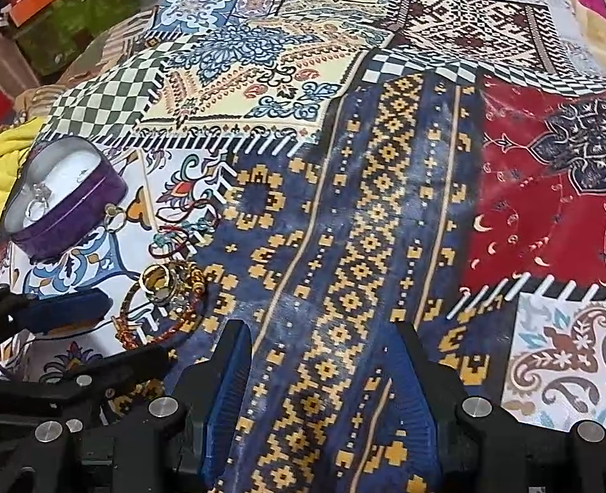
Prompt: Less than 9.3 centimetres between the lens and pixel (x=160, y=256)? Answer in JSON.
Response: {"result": false}

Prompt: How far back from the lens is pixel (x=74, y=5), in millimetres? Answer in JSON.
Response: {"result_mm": 1175}

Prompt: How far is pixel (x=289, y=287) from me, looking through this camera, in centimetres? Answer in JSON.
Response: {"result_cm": 19.9}

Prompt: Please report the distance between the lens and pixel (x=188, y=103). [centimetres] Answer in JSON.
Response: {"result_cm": 28.1}

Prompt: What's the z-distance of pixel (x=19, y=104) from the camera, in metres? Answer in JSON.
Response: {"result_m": 0.857}

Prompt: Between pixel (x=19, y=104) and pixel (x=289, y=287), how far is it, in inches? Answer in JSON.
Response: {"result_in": 44.2}

